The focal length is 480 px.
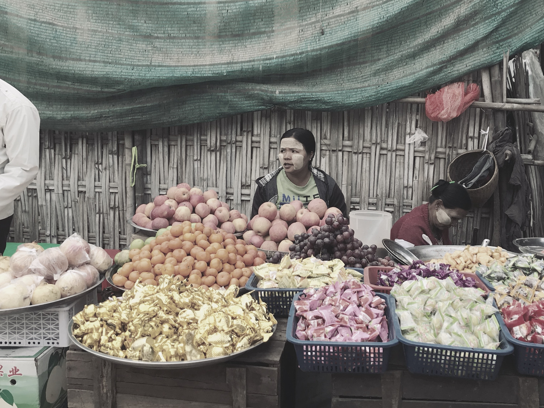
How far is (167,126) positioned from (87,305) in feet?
8.17

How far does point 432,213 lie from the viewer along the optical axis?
3755 mm

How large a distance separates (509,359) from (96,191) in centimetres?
394

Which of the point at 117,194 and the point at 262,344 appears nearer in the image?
the point at 262,344

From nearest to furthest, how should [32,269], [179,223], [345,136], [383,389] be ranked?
[383,389] → [32,269] → [179,223] → [345,136]

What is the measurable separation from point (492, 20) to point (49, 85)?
144 inches

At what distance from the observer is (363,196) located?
4.36 metres

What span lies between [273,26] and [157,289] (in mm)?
2673

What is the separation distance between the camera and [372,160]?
429 cm

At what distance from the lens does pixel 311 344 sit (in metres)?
1.72

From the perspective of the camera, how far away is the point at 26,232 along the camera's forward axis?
487cm

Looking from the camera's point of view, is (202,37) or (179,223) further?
(202,37)

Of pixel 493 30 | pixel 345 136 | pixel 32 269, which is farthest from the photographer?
pixel 345 136

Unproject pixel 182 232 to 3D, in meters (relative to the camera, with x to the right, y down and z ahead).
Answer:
(-0.50, 0.16, 2.69)

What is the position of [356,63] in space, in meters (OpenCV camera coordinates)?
(0.68, -1.14, 3.91)

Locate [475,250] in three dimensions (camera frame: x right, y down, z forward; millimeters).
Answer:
(1132, 257, 2686)

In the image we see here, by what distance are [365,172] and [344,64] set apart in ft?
3.19

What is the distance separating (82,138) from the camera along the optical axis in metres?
4.64

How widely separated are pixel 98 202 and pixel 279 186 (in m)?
1.90

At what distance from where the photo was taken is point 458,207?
364 centimetres

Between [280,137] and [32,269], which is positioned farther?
[280,137]

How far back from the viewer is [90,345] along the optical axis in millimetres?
1872

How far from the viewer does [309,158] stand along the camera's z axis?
3.93 metres
